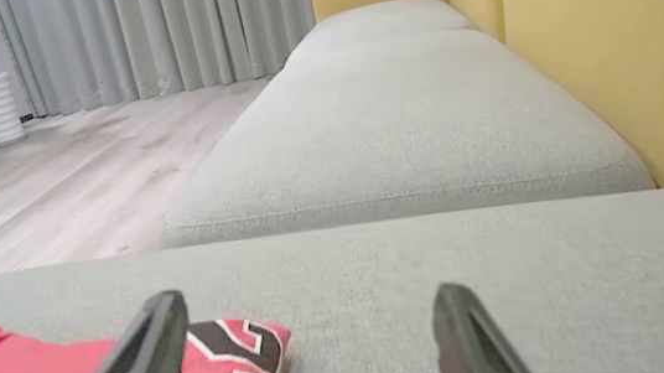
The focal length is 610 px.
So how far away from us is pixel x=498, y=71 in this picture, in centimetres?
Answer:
99.7 centimetres.
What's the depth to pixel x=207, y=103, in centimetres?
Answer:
329.0 centimetres.
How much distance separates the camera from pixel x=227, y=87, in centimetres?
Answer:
366.7 centimetres.
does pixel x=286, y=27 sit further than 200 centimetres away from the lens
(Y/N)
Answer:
Y.
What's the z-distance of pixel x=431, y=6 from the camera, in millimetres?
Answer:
2255 millimetres.
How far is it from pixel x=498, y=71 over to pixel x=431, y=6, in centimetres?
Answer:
133.8 centimetres.
